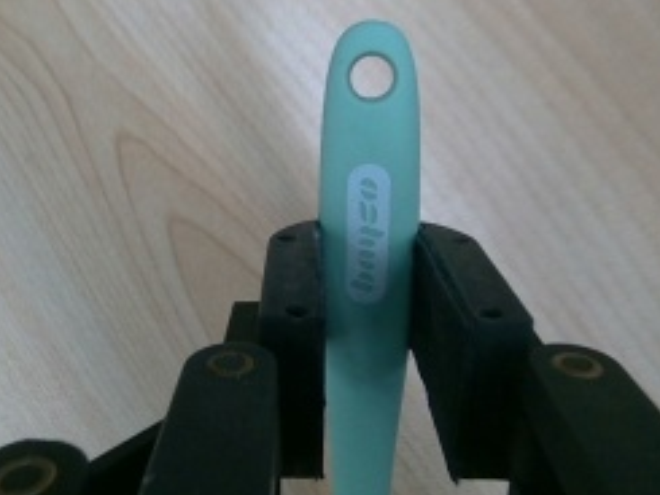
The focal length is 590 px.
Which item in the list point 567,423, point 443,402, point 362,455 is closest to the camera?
point 567,423

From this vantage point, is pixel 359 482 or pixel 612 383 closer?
pixel 612 383

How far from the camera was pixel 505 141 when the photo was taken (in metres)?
0.168

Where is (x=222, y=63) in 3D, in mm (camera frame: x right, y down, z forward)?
(-31, -53, 166)

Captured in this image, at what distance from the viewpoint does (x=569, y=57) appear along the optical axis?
0.554 ft

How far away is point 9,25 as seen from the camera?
16.5 cm

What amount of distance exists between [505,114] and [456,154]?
0.018 metres

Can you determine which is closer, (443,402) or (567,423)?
(567,423)

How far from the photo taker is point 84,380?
16.3 cm

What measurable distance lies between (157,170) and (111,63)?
34 millimetres

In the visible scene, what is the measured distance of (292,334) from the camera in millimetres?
76

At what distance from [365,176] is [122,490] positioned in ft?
0.184

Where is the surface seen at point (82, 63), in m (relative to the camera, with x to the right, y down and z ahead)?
(-0.071, -0.053, 0.165)

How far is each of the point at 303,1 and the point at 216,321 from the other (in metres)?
0.095

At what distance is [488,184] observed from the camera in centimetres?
16.7

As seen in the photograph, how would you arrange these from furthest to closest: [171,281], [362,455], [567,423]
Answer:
[171,281], [362,455], [567,423]

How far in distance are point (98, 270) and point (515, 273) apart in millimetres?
118

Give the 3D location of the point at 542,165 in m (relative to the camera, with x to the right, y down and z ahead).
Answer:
(0.061, -0.024, 0.168)

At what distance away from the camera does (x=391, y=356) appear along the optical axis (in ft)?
0.359

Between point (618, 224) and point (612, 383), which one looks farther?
point (618, 224)

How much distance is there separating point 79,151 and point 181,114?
0.031 meters

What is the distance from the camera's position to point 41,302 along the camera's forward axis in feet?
0.534

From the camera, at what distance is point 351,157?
0.093m
